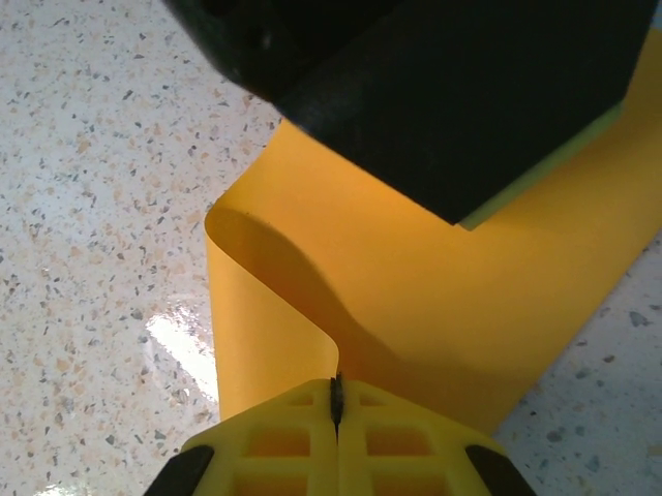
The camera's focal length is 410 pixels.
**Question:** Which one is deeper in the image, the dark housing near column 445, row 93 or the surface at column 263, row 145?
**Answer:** surface at column 263, row 145

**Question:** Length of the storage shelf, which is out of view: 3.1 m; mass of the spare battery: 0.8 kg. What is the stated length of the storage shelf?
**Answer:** The stated length of the storage shelf is 3.1 m.

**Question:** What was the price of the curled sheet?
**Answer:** The price of the sheet cannot be determined from the photograph.

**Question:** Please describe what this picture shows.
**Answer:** The picture shows a yellow gripper holding the edge of a yellow-orange sheet, which is curled over on a glossy, speckled pale surface, with a dark object in view above it.

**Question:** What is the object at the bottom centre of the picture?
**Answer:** It is a yellow gripper with two ribbed fingers.

